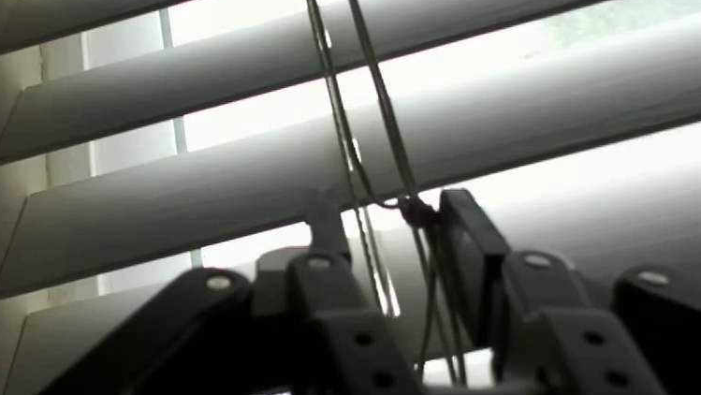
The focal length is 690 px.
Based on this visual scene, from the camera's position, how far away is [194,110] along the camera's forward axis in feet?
0.70

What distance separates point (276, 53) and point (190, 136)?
4.1 centimetres

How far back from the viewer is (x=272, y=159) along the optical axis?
0.21 meters

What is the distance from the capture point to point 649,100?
0.664 ft

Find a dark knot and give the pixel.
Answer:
(416, 212)

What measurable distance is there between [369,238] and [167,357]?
0.337 ft

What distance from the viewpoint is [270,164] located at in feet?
0.69

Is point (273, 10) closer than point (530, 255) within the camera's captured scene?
No

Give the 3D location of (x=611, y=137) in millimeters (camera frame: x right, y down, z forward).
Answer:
(70, -17, 196)

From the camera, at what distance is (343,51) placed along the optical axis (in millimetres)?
217

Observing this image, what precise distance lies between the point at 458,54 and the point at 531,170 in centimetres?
4.2

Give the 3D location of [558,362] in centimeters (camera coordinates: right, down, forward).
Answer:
(2.8, 2.2, 10.0)

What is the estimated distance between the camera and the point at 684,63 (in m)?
0.21

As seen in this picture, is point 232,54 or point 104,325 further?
point 232,54

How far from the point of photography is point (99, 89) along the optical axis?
0.23 m

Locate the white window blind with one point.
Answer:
(535, 105)

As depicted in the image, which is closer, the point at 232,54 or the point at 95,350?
the point at 95,350

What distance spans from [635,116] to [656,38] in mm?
36

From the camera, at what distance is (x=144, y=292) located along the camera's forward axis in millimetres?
205
